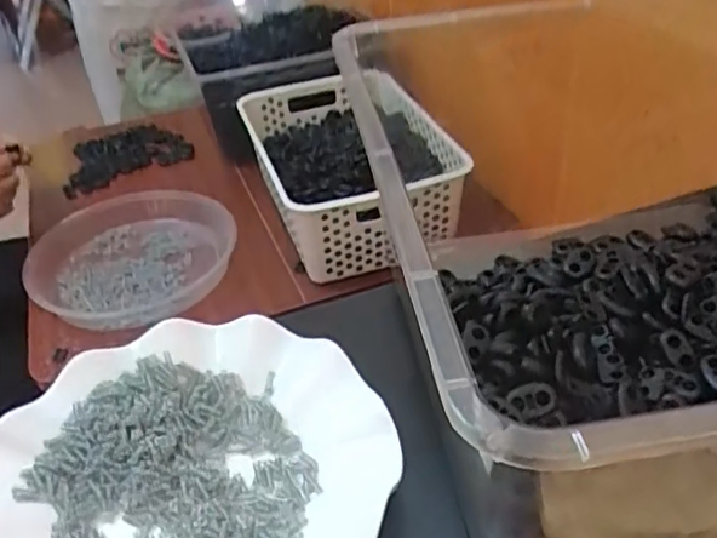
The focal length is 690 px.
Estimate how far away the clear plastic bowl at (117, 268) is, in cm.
81.9
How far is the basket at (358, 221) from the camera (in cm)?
84.5
